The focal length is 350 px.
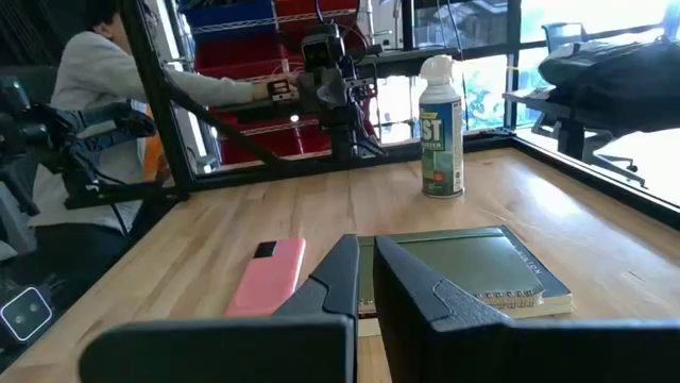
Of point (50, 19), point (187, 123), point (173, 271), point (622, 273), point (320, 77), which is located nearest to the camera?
point (622, 273)

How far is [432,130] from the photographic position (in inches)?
19.22

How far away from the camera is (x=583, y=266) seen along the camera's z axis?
336 mm

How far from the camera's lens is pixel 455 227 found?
1.433 ft

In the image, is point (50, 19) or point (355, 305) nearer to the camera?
point (355, 305)

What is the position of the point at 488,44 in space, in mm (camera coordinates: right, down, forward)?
(1343, -1339, 3092)

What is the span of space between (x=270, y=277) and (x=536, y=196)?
1.248ft

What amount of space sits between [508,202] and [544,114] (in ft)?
3.796

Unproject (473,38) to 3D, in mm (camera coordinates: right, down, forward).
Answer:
(1208, -1387, 3094)

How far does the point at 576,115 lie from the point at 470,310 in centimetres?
137.9

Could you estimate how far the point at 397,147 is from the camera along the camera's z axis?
73.3cm

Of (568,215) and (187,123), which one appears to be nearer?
(568,215)

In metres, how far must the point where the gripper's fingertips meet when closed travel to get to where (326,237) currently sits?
0.345

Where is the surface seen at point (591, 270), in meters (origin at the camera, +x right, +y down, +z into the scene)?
(0.244, 0.077, 0.330)

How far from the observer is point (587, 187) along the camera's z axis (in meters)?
0.487

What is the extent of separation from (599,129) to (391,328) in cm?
137.7

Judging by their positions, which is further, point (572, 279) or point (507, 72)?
point (507, 72)

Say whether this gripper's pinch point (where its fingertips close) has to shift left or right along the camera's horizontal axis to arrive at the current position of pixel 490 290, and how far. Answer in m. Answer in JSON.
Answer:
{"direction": "right", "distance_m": 0.113}

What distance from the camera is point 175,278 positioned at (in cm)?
40.5

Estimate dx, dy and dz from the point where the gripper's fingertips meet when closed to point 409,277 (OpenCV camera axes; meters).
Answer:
(0.004, 0.000, -0.035)

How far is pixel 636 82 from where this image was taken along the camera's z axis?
1.000 meters

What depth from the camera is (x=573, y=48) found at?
127.5 cm

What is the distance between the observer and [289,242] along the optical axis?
44.5 centimetres

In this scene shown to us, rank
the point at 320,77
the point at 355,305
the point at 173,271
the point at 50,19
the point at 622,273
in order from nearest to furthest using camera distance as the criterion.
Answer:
1. the point at 355,305
2. the point at 622,273
3. the point at 173,271
4. the point at 320,77
5. the point at 50,19

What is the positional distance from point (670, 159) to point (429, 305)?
3.084 meters

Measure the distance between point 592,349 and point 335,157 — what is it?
0.682m

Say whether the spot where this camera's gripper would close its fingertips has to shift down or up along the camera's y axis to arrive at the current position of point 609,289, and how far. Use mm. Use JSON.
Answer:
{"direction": "down", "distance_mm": 70}
